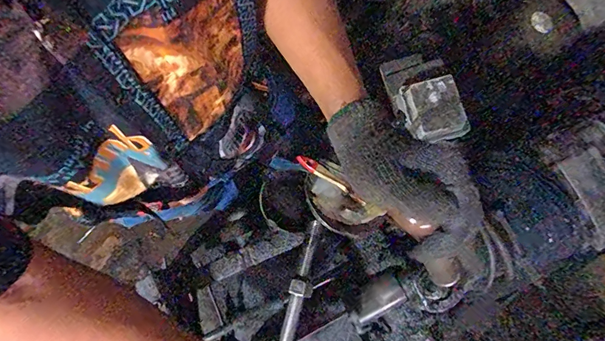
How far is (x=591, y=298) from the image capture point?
1.308 meters

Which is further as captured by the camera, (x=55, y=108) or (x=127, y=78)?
(x=127, y=78)

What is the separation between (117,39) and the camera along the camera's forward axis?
228 millimetres

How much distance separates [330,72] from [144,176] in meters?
0.196

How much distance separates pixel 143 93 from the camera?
10.67 inches

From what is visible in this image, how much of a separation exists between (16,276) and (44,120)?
142 millimetres

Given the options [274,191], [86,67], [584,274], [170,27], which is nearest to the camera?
[86,67]

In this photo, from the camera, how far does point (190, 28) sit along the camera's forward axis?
0.878 feet

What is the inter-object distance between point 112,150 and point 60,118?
7.5 centimetres

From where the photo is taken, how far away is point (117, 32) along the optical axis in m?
0.224

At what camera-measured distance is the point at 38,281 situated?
11.88 inches

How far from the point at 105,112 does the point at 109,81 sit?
0.027m

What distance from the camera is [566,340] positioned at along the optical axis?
132.9 cm

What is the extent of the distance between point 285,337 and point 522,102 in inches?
23.26

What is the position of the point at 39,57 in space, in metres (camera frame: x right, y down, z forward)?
(-0.134, -0.057, 0.196)

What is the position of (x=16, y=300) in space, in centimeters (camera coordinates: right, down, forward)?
(-21.9, 9.9, 28.8)

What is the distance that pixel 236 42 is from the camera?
349mm

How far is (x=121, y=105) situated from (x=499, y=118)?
0.676 meters

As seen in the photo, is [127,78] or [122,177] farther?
[122,177]

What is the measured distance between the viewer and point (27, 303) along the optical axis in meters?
0.293

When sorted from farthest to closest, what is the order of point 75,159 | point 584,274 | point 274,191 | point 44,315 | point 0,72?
point 584,274 > point 274,191 > point 44,315 > point 75,159 > point 0,72

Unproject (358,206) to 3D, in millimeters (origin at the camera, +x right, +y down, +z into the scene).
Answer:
(97, 64, 662)
